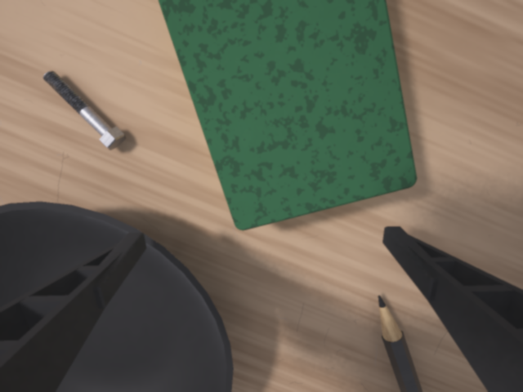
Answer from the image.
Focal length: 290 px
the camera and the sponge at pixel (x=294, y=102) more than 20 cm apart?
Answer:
no
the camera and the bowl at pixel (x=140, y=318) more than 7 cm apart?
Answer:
yes
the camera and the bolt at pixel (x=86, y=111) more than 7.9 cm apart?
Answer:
yes
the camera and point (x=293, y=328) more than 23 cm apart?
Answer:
no
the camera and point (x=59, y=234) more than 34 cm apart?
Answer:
no
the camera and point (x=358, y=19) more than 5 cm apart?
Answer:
yes
